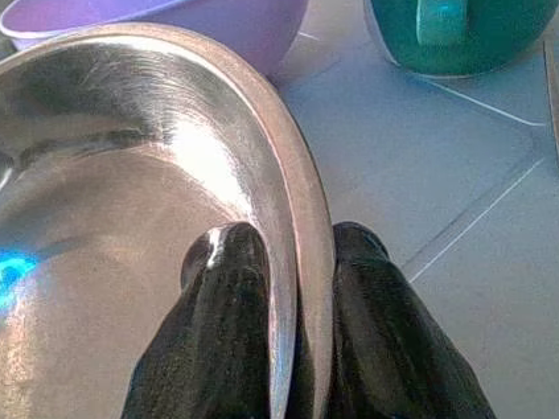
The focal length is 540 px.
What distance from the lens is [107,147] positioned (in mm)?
151

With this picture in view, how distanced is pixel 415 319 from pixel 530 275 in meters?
0.099

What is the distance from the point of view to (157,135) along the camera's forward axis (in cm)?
14.3

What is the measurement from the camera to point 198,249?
0.327 feet

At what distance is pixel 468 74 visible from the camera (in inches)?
8.99

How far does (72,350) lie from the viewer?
0.420 feet

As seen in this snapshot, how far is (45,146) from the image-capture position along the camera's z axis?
0.155m

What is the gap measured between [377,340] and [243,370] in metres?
0.016

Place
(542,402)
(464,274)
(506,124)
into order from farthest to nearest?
(506,124), (464,274), (542,402)

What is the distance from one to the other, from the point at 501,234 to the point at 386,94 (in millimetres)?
97

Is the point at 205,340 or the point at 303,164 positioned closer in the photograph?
the point at 205,340

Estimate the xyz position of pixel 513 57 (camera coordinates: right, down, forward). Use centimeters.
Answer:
(9.6, -6.3, 23.0)

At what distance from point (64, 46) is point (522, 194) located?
145mm

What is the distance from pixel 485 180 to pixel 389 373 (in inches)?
5.45

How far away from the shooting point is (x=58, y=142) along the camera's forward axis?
154 mm

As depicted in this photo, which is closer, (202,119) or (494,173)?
(202,119)

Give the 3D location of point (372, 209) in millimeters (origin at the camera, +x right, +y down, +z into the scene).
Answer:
(31, 0, 188)

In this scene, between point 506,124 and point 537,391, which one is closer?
point 537,391

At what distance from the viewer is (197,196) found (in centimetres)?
13.5

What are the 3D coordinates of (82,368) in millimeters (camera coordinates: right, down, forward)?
(-47, 38, 124)

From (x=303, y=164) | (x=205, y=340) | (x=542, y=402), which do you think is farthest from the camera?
(x=542, y=402)

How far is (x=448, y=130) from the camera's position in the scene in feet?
0.685
